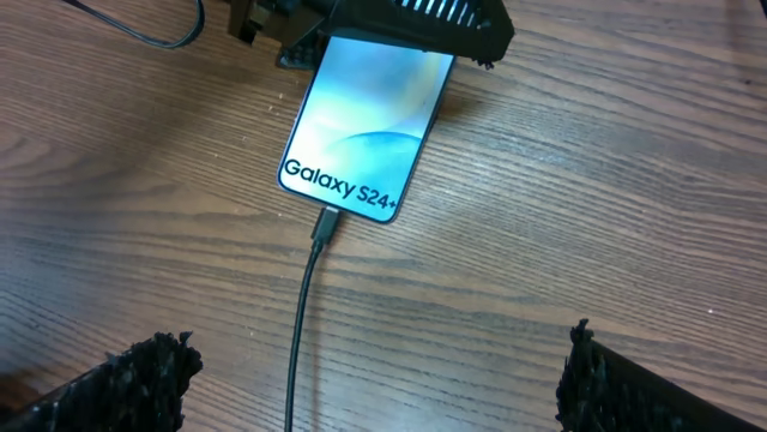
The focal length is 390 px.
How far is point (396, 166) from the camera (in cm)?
23.9
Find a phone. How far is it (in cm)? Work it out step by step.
Location: (374, 94)
Edge pixels: (305, 99), (423, 143)
Apparent size = sqrt((423 - 305)^2 + (143 - 99)^2) = 126 px
True size: about 8.0 cm
Depth = focal length * true size / apparent size = 390 * 8.0 / 126 = 24.8 cm
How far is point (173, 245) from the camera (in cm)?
27.6
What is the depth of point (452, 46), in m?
0.145
